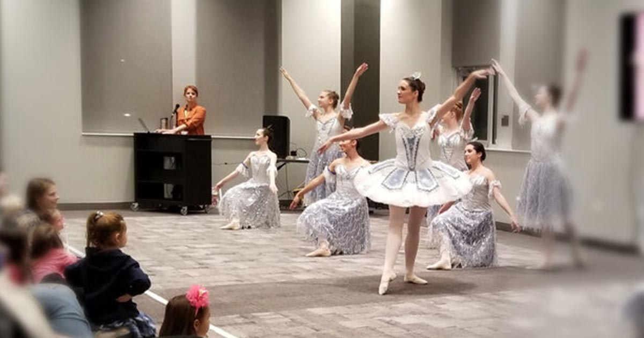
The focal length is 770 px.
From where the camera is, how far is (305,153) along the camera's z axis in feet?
33.5

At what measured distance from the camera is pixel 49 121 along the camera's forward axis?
30cm

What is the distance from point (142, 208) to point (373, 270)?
15.5ft

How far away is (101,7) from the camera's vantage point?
3.37 feet

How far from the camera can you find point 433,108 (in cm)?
439

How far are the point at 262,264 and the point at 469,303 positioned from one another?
5.99 feet

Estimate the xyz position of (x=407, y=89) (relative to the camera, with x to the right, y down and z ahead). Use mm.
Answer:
(475, -445, 4281)

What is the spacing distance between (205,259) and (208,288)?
1074 mm

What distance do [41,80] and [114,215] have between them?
1.73 metres

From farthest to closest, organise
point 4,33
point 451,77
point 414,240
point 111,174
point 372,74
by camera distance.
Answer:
point 372,74
point 414,240
point 451,77
point 111,174
point 4,33

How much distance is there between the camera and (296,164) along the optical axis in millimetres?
10281

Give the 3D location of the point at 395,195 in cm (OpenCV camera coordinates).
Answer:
(41, 14, 425)

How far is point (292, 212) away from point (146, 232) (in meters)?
2.58

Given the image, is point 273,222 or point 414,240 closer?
point 414,240

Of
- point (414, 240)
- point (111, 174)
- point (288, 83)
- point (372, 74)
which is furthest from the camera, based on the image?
point (288, 83)

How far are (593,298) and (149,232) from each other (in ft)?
23.5

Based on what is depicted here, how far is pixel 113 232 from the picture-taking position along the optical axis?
1.84 metres

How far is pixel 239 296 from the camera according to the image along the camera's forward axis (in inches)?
169

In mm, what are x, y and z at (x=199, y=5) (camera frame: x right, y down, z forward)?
(-1579, -2113, 9914)

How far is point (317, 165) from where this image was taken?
7688 mm

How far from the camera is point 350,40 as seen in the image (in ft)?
32.6

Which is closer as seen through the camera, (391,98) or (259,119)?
(391,98)

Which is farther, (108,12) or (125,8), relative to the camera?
(125,8)
